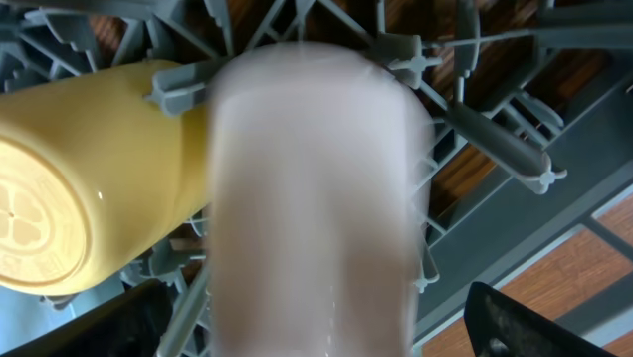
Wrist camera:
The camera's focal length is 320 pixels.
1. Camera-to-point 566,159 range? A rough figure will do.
From the viewpoint of this photo, point 566,159 is 16 cm away.
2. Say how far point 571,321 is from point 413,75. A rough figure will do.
The distance from point 571,321 to point 413,75 is 11 cm.
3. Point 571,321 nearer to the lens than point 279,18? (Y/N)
Y
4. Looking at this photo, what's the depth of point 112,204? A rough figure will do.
Looking through the camera, point 112,204 is about 9 cm away.
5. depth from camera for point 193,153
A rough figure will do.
The z-distance from the camera to point 193,153 is 11 cm.
